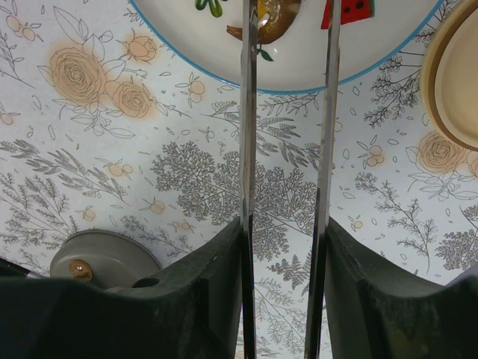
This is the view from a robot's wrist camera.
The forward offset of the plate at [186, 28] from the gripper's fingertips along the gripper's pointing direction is 124 millimeters.
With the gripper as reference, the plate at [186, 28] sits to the left.
